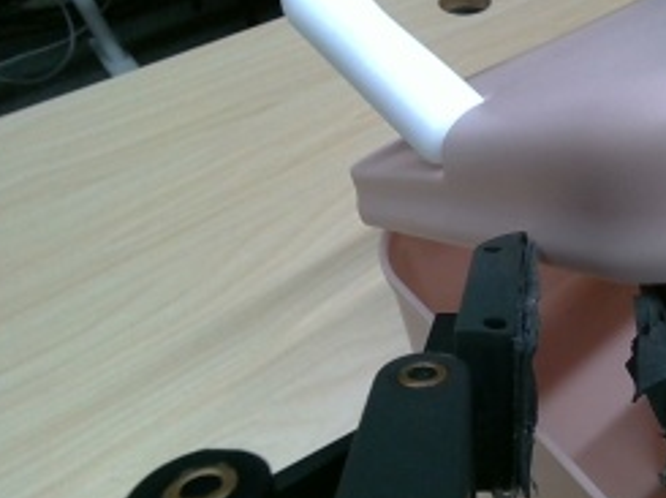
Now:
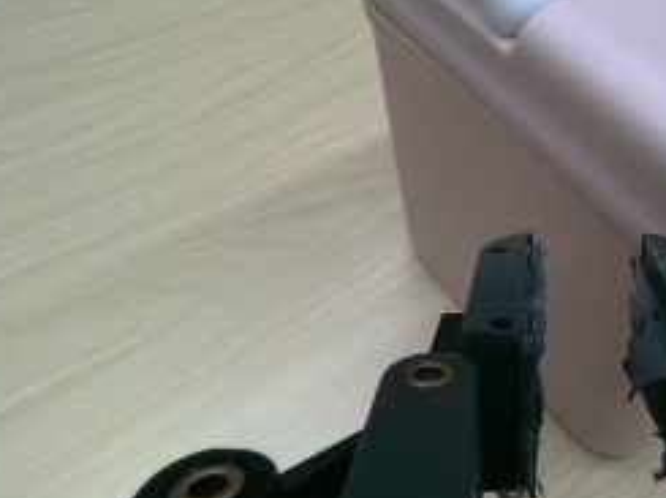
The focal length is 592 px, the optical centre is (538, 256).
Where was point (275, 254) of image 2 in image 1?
[307, 432]
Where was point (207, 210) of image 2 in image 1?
[240, 388]
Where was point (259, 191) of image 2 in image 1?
[287, 363]
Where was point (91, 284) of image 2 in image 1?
[137, 478]
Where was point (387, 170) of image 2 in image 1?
[404, 329]
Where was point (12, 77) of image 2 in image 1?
[50, 256]
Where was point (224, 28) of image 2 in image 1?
[241, 183]
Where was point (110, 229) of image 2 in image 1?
[151, 417]
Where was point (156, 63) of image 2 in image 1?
[180, 228]
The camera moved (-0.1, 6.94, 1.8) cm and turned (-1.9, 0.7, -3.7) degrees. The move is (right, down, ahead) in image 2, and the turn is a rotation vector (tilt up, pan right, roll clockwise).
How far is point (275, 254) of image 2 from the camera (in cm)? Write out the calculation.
Match in image 1: (307, 432)
Lens distortion: small
Corrected for the turn = (307, 432) rotated by (1.9, -0.7, 3.7) degrees = (290, 396)
Parallax in y = 396 - 254 = 142 px
Pixels from centre = 396 - 256 = 140 px
Depth = (focal length * move down - pixels from centre * move ahead) / parallax = (592 * 6.94 - 140 * 1.8) / 142 = (4108.48 - 252) / 142 = 3856.48 / 142 = 27.2 cm
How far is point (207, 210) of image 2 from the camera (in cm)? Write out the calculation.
Match in image 1: (240, 388)
Lens distortion: small
Corrected for the turn = (240, 388) rotated by (1.9, -0.7, 3.7) degrees = (226, 349)
Parallax in y = 349 - 210 = 139 px
Pixels from centre = 349 - 256 = 93 px
Depth = (focal length * move down - pixels from centre * move ahead) / parallax = (592 * 6.94 - 93 * 1.8) / 139 = (4108.48 - 167.4) / 139 = 3941.08 / 139 = 28.4 cm
